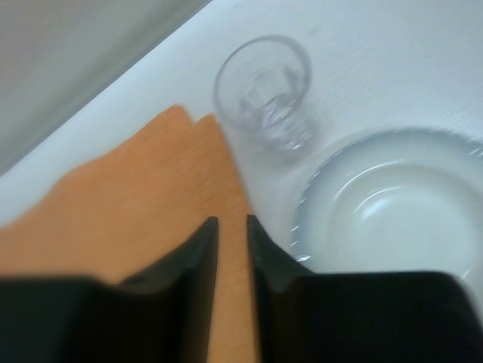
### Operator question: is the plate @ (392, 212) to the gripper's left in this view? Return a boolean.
False

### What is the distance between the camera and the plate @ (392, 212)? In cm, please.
About 26 cm.

